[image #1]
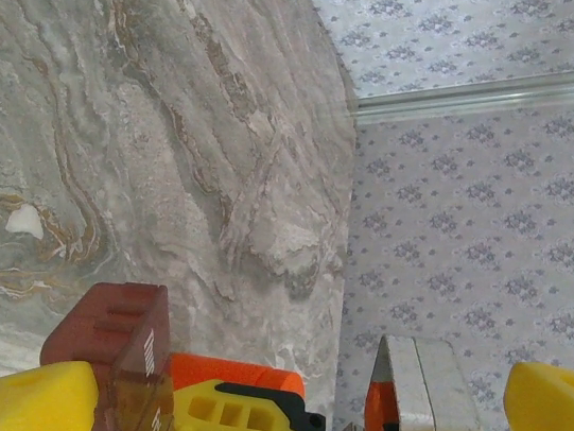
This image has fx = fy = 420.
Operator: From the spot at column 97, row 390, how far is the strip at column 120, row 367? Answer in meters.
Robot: 0.007 metres.
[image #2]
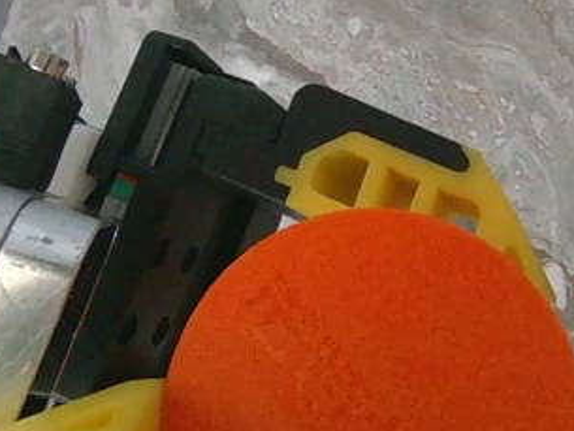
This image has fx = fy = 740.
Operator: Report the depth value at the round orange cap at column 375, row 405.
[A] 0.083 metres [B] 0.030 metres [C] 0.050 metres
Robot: A
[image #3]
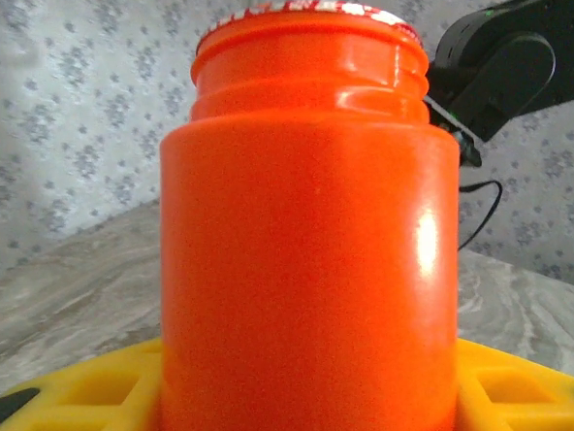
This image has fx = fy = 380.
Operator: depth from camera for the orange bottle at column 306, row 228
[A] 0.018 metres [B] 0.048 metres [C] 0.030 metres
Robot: B
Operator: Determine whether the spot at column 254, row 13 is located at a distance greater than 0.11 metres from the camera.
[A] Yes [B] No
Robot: B
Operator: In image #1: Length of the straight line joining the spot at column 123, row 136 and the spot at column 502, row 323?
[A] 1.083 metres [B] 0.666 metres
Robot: B
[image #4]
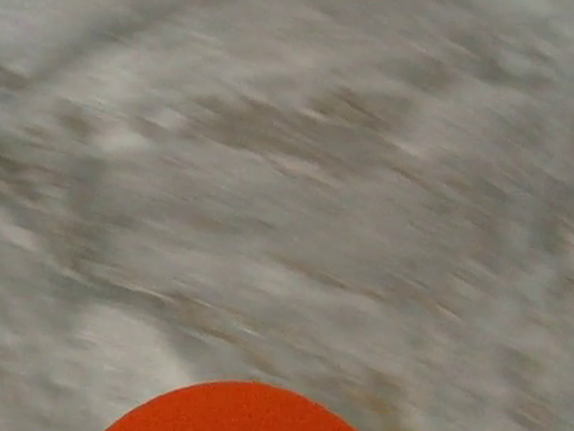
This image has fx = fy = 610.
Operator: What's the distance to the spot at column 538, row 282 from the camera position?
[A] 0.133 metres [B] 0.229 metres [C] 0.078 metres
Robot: B
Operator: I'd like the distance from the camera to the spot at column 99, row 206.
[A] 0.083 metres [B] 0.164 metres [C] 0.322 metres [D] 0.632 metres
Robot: C
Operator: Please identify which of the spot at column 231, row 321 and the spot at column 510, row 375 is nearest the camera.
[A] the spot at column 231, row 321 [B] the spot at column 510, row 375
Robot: B
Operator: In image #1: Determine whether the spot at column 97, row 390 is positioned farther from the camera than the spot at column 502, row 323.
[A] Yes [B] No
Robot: B
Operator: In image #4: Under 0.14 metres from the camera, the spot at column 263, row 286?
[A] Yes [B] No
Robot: B
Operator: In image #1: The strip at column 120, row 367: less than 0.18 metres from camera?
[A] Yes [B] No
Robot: A
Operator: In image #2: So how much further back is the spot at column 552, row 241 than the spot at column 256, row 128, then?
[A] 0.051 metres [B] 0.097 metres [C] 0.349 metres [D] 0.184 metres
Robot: D
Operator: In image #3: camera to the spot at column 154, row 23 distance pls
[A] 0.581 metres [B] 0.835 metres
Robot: A
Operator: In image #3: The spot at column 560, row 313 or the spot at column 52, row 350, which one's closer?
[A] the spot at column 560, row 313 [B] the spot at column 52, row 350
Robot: B
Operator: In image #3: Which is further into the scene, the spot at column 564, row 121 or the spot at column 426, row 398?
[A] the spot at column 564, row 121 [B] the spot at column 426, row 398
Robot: A
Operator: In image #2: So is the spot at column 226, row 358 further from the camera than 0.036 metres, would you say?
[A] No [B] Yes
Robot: B
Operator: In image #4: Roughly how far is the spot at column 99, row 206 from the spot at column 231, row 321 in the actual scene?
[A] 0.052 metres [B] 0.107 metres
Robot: B
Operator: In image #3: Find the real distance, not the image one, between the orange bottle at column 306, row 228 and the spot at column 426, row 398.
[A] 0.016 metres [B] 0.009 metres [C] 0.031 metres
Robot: C
